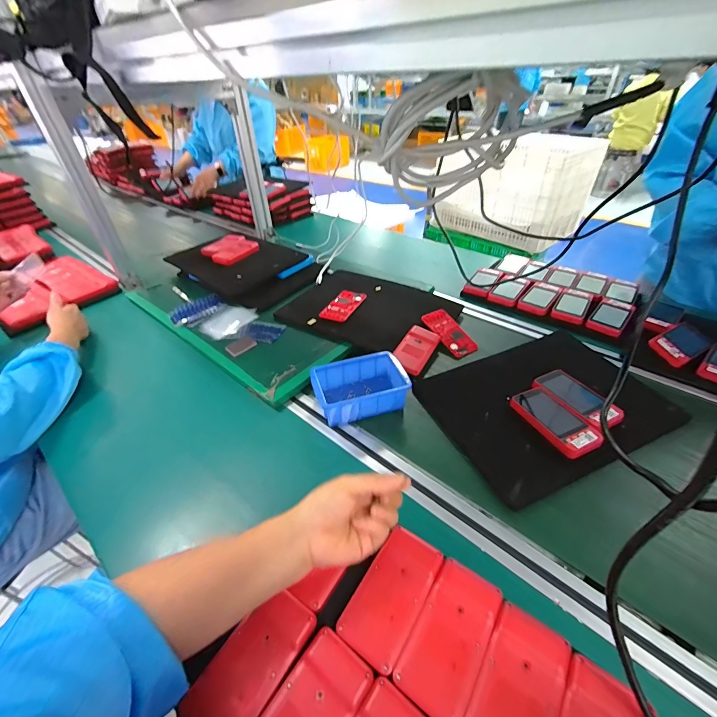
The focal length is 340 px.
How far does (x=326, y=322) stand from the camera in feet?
2.36

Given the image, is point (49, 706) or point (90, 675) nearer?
point (49, 706)

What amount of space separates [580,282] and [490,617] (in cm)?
79.8

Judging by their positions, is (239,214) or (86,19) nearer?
(86,19)

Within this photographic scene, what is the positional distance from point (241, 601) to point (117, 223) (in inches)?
85.80

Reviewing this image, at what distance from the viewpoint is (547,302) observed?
77.8 cm

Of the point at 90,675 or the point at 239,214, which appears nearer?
the point at 90,675

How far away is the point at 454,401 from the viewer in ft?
1.90

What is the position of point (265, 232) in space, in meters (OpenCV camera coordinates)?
(-0.317, -0.430, 1.173)

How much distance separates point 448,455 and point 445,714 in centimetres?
27.9

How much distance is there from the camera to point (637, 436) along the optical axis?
1.796 ft

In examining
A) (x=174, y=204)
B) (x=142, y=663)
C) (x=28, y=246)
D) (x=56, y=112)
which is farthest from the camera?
(x=174, y=204)

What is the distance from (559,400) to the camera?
21.50 inches

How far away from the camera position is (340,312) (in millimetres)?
738

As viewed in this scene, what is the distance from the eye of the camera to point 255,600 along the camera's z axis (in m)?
0.29

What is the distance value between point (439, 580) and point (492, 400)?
29.3 cm

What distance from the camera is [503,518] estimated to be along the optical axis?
1.438 ft

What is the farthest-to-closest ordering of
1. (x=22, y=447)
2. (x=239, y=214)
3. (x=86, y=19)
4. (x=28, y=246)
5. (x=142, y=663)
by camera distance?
(x=239, y=214) > (x=28, y=246) > (x=22, y=447) > (x=86, y=19) > (x=142, y=663)

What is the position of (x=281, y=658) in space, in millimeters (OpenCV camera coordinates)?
(-71, 274, 312)

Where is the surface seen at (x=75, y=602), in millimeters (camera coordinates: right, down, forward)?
(-211, 182, 256)

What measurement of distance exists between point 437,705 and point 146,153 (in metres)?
2.54

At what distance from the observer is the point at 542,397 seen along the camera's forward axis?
21.72 inches

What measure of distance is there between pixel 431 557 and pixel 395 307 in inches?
19.86
